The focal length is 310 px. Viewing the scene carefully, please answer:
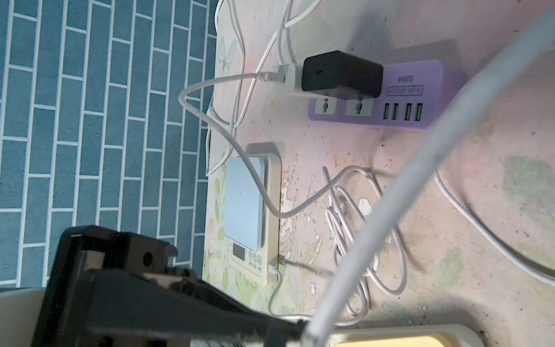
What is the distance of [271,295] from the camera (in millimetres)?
463

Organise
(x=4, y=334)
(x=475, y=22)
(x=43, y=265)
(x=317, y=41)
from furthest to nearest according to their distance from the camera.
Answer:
(x=43, y=265) → (x=317, y=41) → (x=475, y=22) → (x=4, y=334)

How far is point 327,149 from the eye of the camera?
1.220 feet

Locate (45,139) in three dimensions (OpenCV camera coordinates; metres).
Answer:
(-0.451, -0.063, 0.620)

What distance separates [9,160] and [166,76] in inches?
13.03

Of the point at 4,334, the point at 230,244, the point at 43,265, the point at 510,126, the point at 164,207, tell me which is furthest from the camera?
the point at 164,207

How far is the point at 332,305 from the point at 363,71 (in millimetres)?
201

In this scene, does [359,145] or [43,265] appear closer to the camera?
[359,145]

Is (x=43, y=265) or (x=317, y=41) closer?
(x=317, y=41)

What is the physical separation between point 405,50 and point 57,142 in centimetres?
65.6

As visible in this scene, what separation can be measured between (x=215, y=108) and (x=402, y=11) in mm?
503

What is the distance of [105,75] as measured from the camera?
666 millimetres

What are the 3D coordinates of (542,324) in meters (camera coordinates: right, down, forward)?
(0.162, 0.085, 0.193)

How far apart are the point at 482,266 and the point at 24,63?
765 millimetres

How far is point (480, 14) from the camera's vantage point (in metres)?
0.225

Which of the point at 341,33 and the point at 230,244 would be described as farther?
the point at 230,244

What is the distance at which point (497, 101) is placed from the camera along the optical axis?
215 millimetres

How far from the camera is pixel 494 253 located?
0.216m

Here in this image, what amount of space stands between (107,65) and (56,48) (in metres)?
0.089

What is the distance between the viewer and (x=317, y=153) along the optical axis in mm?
389

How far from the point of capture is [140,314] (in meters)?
0.113

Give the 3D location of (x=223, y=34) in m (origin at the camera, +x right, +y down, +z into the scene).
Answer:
(-0.120, -0.288, 0.688)

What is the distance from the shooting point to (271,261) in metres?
0.452
